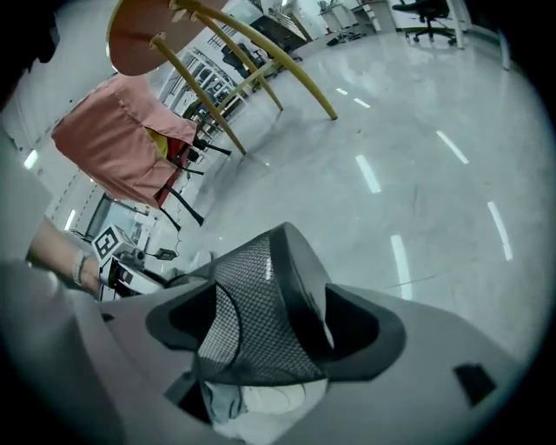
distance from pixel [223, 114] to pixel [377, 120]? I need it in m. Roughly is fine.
3.56 m.
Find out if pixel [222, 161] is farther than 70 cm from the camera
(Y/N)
Y.
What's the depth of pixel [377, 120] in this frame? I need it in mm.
264 mm.
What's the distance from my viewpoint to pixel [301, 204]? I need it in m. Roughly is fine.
0.33 m.
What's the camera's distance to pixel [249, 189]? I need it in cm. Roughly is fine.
52 cm.
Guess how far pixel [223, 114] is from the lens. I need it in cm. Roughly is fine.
252 cm.
